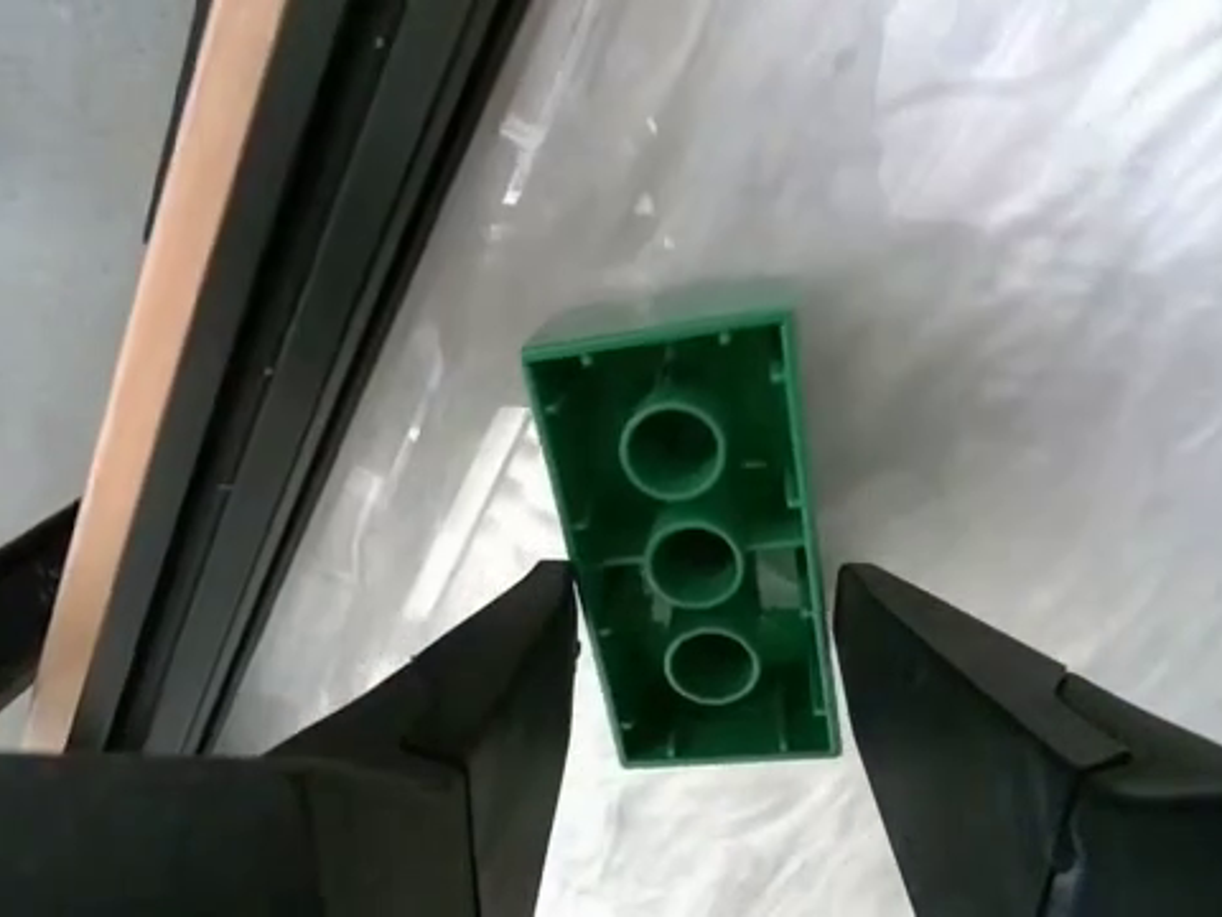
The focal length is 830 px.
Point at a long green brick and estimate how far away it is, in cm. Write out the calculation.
Position in the image: (686, 520)
Edges: (571, 559), (814, 528)
Size in pixels = √((814 - 571)² + (559 - 528)²) = 245 px
Actual size ≈ 3.2 cm
Depth = focal length · actual size / size in pixels = 830 · 3.2 / 245 = 10.8 cm
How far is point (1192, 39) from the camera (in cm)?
9.7
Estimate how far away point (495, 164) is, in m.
0.115
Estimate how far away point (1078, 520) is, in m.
0.125
